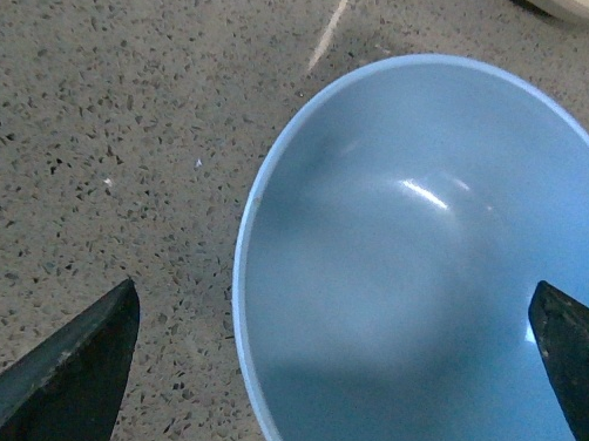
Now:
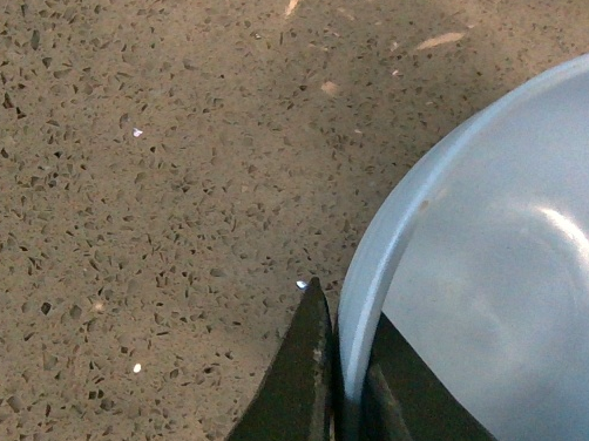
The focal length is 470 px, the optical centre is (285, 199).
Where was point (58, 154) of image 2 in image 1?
[148, 192]
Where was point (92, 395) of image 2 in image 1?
[177, 386]
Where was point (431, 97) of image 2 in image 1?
hidden
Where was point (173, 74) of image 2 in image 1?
[235, 127]
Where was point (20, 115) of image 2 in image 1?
[120, 161]
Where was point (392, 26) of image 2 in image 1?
hidden
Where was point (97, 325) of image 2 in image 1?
[180, 329]
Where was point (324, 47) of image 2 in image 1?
hidden
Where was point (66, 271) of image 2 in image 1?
[156, 285]
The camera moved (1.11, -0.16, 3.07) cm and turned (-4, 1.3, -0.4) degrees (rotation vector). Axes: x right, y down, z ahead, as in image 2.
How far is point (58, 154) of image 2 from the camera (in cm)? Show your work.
Same point in image 1: (148, 192)
Lens distortion: small
Corrected for the turn = (148, 192) rotated by (4, -1.3, 0.4) degrees = (136, 158)
Shift in x = 136 − 58 = 78 px
Pixels from centre = 136 − 285 = -149 px
Depth = (focal length × move right − pixels from centre × move ahead) / shift = (470 × 1.11 − (-149) × 3.07) / 78 = (521.7 − (-457.43)) / 78 = 979.13 / 78 = 12.6 cm
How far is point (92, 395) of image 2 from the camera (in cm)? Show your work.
Same point in image 1: (177, 386)
Lens distortion: small
Corrected for the turn = (177, 386) rotated by (4, -1.3, 0.4) degrees = (167, 349)
Shift in x = 167 − 92 = 75 px
Pixels from centre = 167 − 285 = -118 px
Depth = (focal length × move right − pixels from centre × move ahead) / shift = (470 × 1.11 − (-118) × 3.07) / 75 = (521.7 − (-362.26)) / 75 = 883.96 / 75 = 11.8 cm
